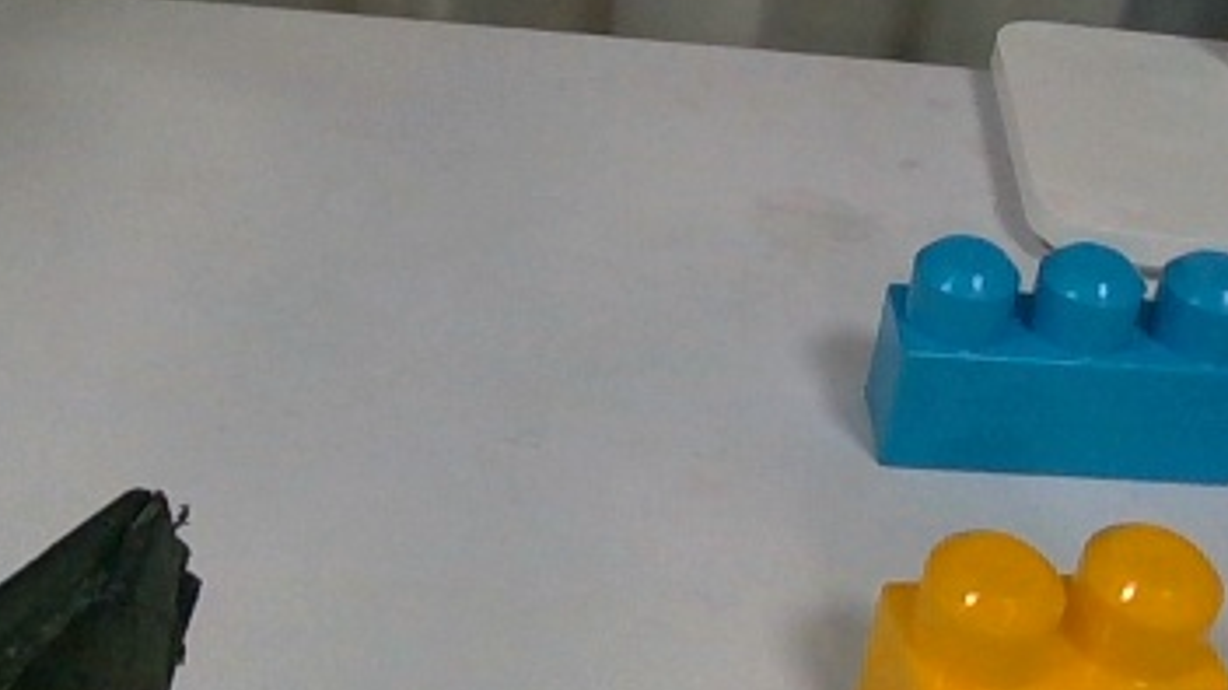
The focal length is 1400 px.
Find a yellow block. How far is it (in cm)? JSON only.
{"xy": [1023, 688], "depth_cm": 26.6}
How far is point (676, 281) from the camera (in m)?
0.449
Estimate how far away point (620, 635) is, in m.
0.323
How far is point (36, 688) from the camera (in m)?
0.078
